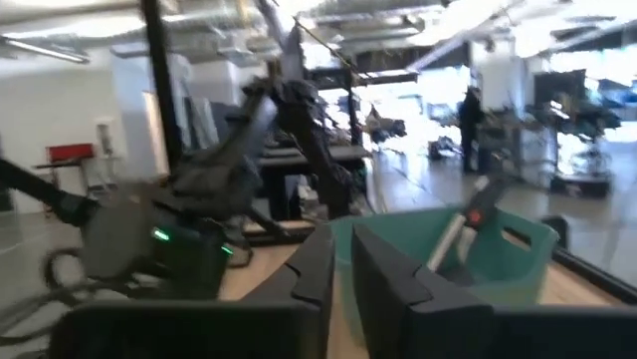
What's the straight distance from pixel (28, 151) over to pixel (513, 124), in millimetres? Around 6625 mm
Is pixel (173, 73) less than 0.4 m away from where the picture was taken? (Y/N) N
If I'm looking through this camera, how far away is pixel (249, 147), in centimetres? Around 38.4 cm
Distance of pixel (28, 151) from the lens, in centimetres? Around 447.9 cm
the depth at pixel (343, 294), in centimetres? Around 39.1 cm
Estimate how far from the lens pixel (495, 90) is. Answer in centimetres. Around 463.2 cm
